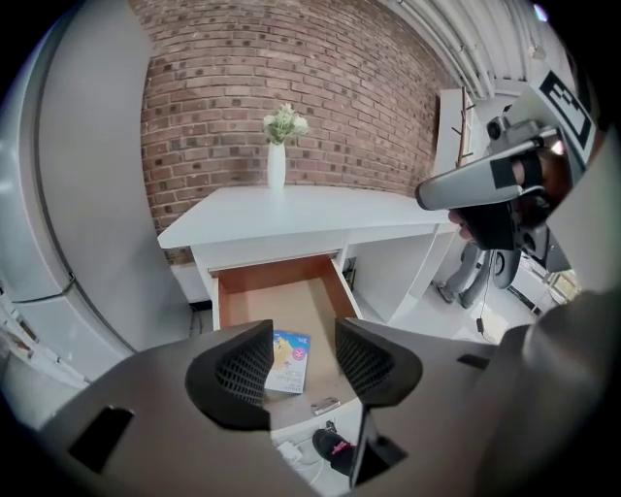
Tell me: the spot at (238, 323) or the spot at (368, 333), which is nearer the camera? the spot at (368, 333)
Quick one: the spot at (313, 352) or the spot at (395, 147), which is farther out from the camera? the spot at (395, 147)
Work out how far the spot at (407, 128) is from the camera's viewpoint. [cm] 84.4 cm
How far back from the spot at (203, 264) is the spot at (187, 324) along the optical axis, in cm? 41.8 cm
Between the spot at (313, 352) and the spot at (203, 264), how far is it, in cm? 31.2 cm
